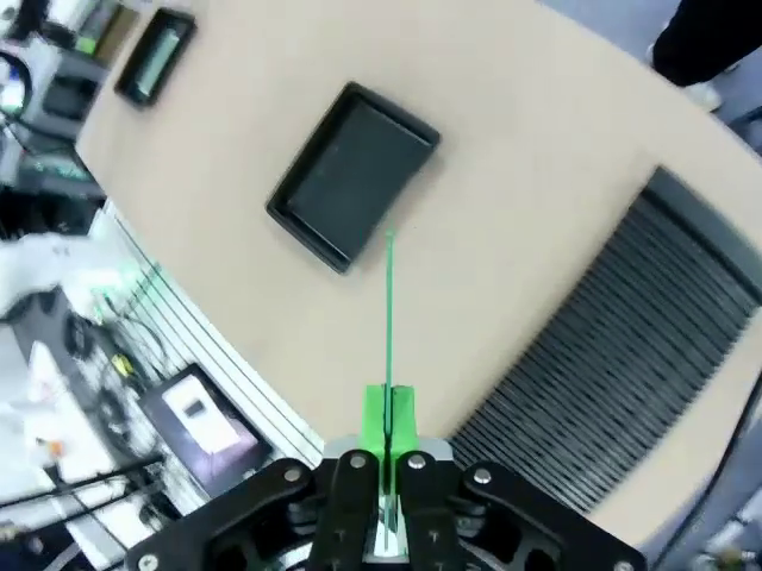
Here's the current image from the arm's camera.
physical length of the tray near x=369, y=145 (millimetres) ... 190
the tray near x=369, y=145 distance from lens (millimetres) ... 485
